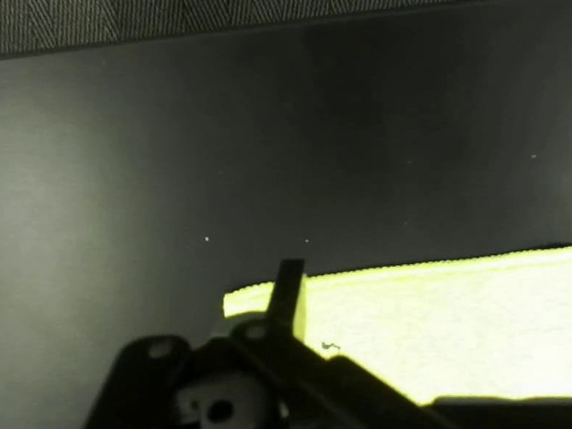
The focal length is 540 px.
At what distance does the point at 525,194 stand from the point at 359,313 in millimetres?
93

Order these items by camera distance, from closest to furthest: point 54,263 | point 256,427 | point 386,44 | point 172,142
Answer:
1. point 256,427
2. point 386,44
3. point 172,142
4. point 54,263

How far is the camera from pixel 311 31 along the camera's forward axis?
8.62 inches

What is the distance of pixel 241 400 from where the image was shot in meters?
0.115

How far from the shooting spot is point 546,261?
23.1 centimetres

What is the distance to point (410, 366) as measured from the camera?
255 mm

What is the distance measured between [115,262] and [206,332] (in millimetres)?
53

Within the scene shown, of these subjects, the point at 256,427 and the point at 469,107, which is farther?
the point at 469,107

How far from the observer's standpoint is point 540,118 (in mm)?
217

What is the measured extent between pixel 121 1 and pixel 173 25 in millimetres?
91

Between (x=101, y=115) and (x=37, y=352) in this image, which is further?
(x=37, y=352)

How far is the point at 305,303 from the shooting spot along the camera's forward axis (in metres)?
0.144

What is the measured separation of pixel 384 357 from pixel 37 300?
0.165m

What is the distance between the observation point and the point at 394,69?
0.219 metres

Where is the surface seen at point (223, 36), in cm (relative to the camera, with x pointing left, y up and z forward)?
(2.5, 7.4, 22.4)

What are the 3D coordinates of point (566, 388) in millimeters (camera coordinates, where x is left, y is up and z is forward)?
(-137, -85, 250)

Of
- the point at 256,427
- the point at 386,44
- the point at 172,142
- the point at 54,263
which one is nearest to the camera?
the point at 256,427

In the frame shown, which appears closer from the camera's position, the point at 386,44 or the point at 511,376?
the point at 386,44

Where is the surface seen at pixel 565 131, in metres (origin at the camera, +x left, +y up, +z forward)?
(-0.120, 0.036, 0.217)

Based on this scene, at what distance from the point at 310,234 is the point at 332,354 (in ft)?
0.197

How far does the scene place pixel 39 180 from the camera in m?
0.250

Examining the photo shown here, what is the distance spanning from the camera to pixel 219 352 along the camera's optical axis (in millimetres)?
117

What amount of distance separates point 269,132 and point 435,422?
0.170 metres
